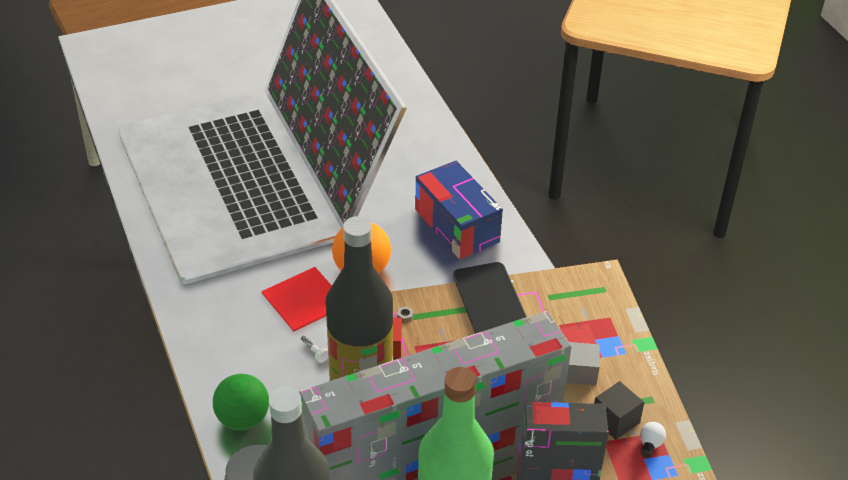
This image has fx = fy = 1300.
**Question:** Say the depth of the phone at pixel (488, 296). Reply in plain English.
**Answer:** Approximately 172 cm.

**Question:** The phone at pixel (488, 296) from the laptop at pixel (270, 153), distance? Reply in plain English.
**Answer:** I get 42 cm.

**Question:** Which object has the greater depth, the laptop at pixel (270, 153) or the surface at (818, 293)? Reply in plain English.
**Answer:** The surface at (818, 293) is more distant.

**Question:** what is distance between the tile at pixel (300, 298) and the ball at pixel (240, 401)
Reply in plain English.
**Answer:** Estimated: 23 cm.

**Question:** Tell me the distance from the viewpoint to the tile at pixel (300, 298). Reply in plain English.
**Answer:** It's 172 cm away.

**Question:** Compute the depth of the ball at pixel (240, 401) in camera coordinates. Reply in plain English.
**Answer:** Its depth is about 152 cm.

**Question:** Looking at this photo, what's the depth of the surface at (138, 298)? Reply in plain English.
**Answer:** It's about 273 cm away.

**Question:** How much further away from here is the surface at (115, 89) than the surface at (319, 327)? Reply in plain English.
**Answer:** That's about 35 cm.

